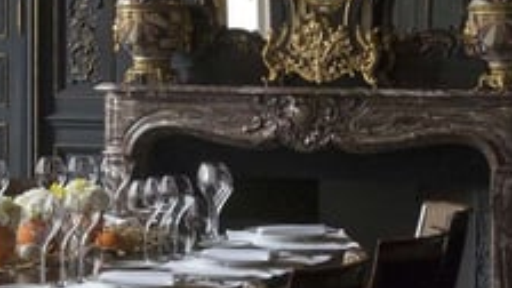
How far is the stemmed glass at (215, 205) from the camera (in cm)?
591.0
